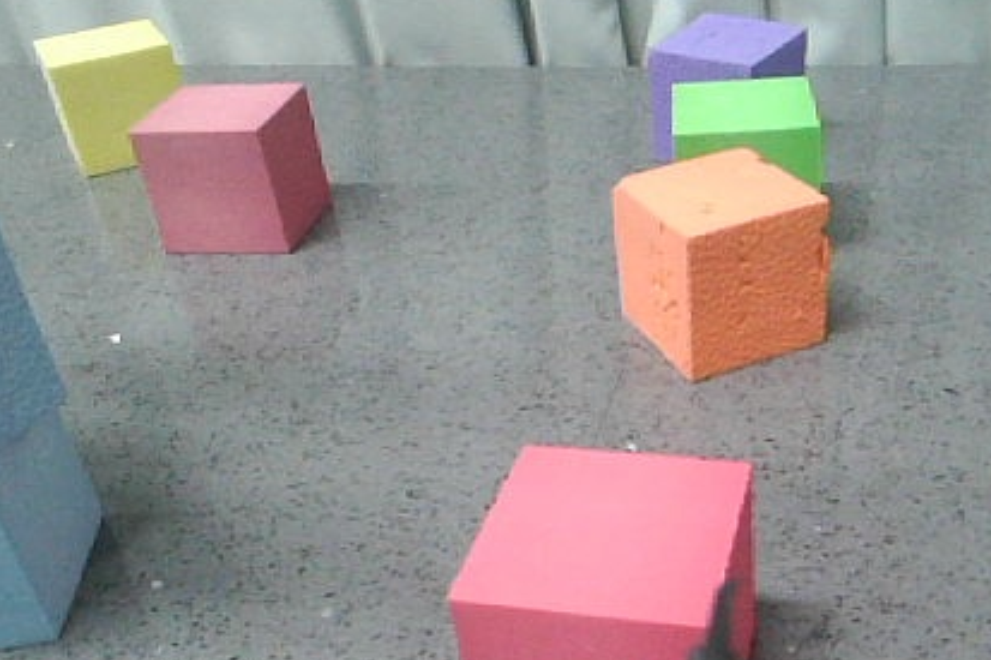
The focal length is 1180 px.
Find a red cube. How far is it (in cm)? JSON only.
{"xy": [231, 166], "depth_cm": 52.9}
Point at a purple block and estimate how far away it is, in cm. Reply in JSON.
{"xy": [723, 46], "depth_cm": 58.1}
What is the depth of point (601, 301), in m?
0.50
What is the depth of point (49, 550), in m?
0.35
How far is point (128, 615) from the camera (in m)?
0.36
